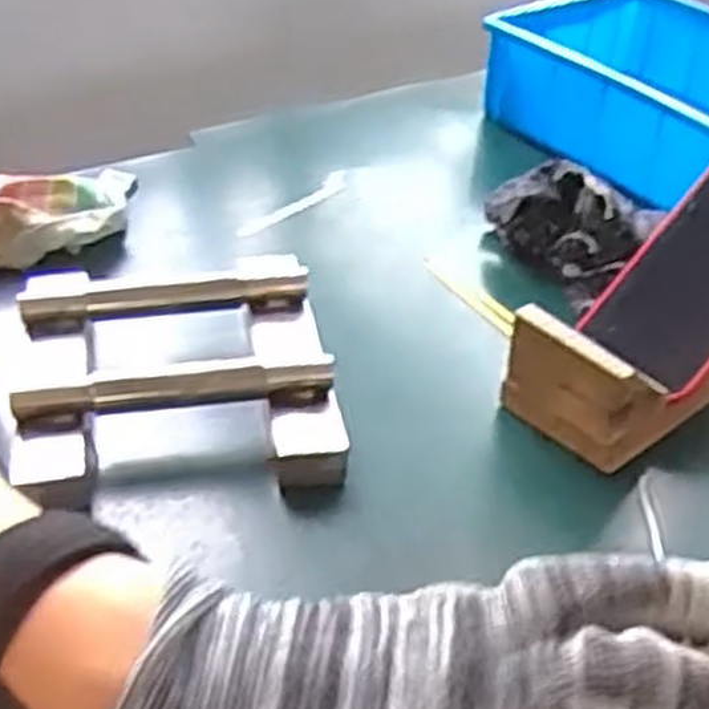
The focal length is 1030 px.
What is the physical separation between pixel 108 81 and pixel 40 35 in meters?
0.272

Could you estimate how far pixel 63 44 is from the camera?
1526 mm

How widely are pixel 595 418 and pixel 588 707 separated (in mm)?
357

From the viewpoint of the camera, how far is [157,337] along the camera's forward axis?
0.644 meters

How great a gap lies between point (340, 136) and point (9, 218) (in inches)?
11.87

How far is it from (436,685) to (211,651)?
55 millimetres

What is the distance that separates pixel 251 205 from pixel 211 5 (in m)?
0.817

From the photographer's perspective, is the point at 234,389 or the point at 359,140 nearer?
the point at 234,389

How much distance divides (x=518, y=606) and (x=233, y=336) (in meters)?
0.439

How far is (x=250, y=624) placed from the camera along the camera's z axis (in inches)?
9.69

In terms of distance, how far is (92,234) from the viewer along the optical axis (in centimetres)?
70.4

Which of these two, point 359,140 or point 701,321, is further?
point 359,140

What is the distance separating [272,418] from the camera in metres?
0.582

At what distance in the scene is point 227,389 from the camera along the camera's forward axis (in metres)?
0.562

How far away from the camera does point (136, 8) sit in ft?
4.965

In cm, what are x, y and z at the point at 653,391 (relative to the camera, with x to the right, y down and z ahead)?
(16.4, 2.1, 57.0)

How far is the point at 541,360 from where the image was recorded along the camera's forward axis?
0.578m

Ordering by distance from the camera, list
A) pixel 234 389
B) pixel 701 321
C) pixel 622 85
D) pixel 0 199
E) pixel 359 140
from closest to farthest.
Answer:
pixel 234 389 < pixel 701 321 < pixel 0 199 < pixel 622 85 < pixel 359 140

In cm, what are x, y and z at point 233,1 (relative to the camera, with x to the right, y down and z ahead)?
(-17.7, -50.7, 150.9)

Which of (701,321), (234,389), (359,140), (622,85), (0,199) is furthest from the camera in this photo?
(359,140)

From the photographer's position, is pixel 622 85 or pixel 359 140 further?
pixel 359 140

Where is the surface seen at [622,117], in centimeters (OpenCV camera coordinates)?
(20.4, -18.0, 80.6)

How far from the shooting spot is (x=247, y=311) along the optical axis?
2.109 feet
